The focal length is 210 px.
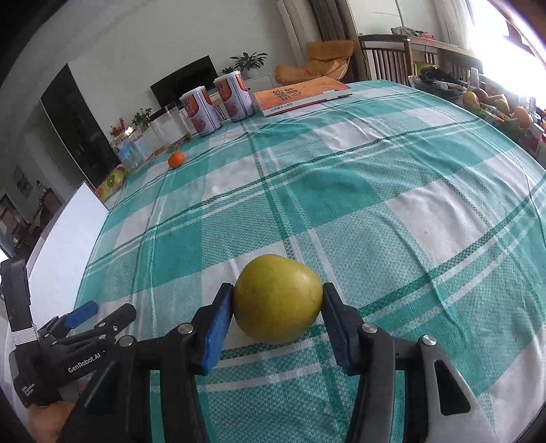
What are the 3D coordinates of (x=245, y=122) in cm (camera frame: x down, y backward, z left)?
(-24.9, -41.7, 7.0)

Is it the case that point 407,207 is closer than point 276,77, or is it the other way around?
point 407,207

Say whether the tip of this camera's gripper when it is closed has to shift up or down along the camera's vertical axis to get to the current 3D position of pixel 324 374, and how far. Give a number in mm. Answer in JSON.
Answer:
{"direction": "down", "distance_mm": 44}

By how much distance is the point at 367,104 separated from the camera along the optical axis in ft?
1.043

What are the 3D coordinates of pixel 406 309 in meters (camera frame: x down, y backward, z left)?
(0.046, -0.106, -0.080)

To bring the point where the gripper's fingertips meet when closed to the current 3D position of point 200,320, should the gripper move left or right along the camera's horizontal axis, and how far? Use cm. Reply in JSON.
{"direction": "left", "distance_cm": 3.3}

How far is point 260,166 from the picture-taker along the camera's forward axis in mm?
257

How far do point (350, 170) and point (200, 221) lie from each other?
17.1 cm

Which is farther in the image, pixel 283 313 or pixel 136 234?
pixel 136 234

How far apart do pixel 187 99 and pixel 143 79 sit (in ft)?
9.080

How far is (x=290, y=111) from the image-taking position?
1.237 feet

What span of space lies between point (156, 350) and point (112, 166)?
3553 millimetres

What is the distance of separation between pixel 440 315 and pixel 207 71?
3.006m

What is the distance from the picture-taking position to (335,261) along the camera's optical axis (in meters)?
0.145

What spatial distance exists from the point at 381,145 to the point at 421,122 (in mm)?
120

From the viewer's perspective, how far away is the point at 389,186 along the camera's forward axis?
0.570 ft

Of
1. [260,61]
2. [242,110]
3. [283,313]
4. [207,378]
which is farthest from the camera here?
[260,61]

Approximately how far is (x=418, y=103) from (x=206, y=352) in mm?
487

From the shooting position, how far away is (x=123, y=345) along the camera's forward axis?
56mm

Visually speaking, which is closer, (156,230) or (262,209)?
(262,209)

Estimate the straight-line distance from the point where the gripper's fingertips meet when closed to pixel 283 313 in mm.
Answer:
39

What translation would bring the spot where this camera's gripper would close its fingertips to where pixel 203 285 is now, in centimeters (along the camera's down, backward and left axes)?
(0.7, -3.6, 6.2)

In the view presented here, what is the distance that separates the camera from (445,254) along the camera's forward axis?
116mm

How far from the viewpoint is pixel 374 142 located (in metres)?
0.227

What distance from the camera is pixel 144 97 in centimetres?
198.3

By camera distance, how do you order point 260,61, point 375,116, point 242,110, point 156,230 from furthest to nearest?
point 260,61 > point 242,110 > point 375,116 > point 156,230

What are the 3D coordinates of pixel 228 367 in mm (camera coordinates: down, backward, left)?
(88, -115, 31)
